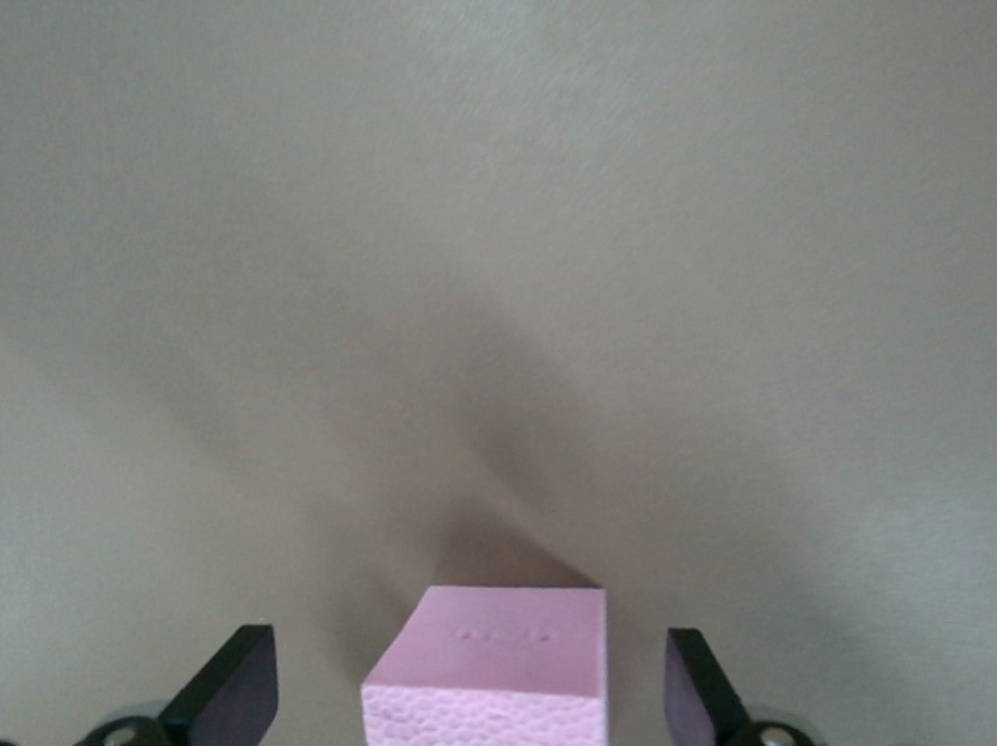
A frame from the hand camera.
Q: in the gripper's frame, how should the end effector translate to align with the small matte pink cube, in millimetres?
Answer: right by 4 mm and down by 8 mm
